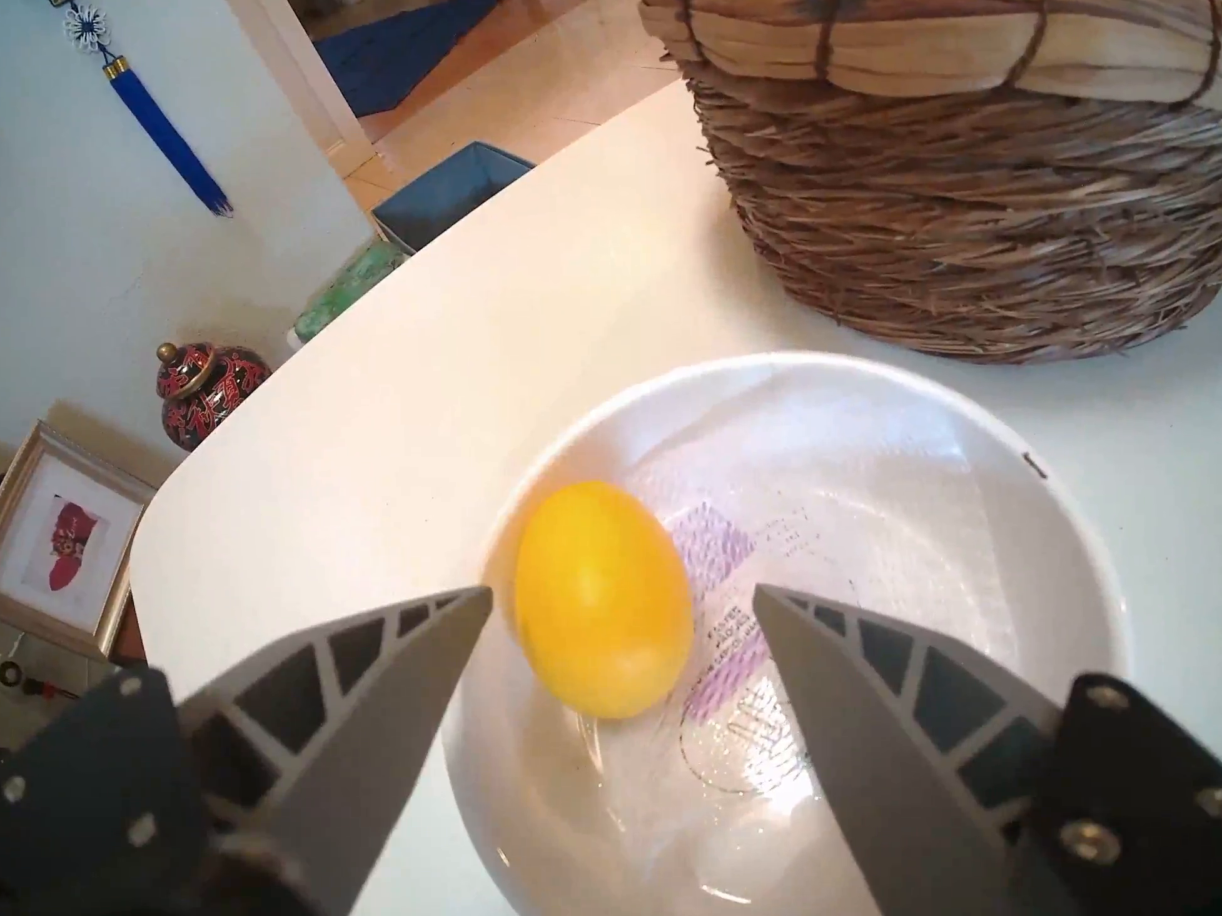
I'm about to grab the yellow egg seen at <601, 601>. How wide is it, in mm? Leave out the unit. 41
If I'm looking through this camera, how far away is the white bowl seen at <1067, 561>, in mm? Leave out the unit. 117
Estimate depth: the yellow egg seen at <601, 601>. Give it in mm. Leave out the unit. 128
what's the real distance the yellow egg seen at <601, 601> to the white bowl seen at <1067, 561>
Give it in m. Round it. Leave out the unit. 0.10
